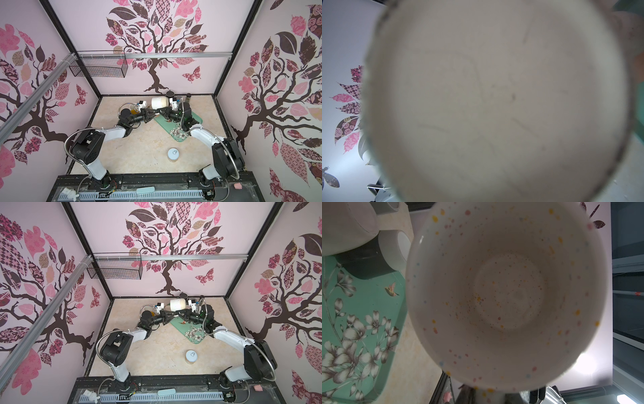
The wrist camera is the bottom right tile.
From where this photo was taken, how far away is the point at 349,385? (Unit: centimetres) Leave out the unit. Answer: 23.8
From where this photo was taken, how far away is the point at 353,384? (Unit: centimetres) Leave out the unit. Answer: 24.5
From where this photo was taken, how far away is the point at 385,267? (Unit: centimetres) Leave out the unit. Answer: 27.5
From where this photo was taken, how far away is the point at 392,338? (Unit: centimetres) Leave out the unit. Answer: 35.1
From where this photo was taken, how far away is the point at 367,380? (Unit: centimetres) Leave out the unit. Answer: 27.2
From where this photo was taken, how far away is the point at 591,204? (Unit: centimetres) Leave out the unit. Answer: 64.6
